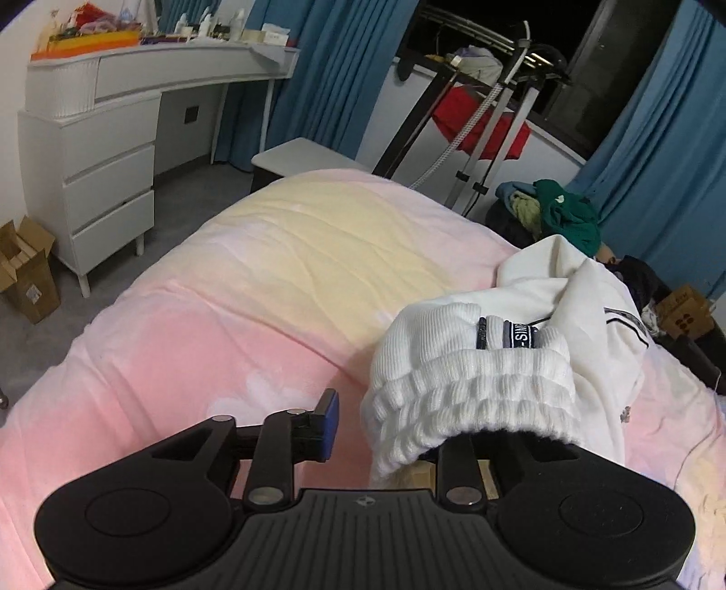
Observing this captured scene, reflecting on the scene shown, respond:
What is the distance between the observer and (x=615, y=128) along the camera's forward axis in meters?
1.06

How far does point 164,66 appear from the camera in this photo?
676mm

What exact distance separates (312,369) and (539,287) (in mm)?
276

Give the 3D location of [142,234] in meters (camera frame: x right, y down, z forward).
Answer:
(-0.858, -0.321, 1.082)

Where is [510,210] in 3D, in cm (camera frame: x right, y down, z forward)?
(62.0, -45.8, 131.4)

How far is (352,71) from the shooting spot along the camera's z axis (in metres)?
1.31

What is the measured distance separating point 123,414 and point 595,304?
0.48 m

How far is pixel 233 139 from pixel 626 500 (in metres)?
2.13

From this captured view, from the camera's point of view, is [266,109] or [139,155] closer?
[139,155]

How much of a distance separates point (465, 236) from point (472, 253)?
34mm

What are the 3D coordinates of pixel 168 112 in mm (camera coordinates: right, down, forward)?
(-932, -973, 1194)

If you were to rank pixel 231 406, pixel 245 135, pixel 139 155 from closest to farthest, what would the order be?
pixel 231 406, pixel 139 155, pixel 245 135

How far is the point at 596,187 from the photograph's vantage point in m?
1.23

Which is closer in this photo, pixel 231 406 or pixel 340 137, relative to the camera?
pixel 231 406

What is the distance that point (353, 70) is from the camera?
4.290 feet

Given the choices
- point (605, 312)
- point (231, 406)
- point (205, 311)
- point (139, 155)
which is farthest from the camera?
point (139, 155)

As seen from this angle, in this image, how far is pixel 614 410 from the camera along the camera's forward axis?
0.28 m

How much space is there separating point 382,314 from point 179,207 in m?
1.50

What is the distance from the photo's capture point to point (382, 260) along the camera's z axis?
0.40 metres

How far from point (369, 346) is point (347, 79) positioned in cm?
156.2

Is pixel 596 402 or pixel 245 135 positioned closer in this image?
pixel 596 402

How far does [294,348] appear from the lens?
0.885 ft

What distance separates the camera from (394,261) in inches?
15.92
